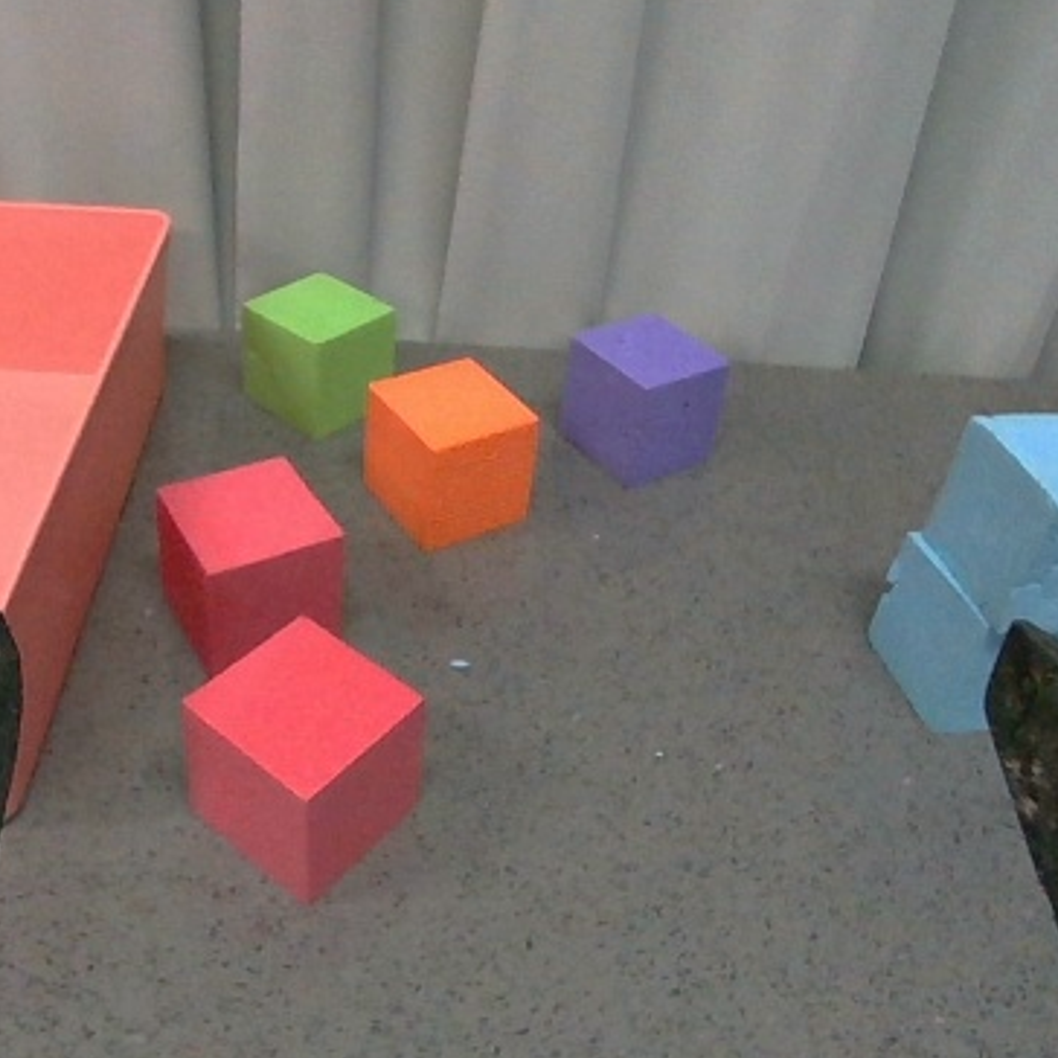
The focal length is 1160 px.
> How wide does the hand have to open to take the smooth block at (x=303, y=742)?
7.9 centimetres
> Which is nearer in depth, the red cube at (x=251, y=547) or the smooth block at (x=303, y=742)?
the smooth block
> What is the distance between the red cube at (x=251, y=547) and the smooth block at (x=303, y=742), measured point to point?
10.1 centimetres
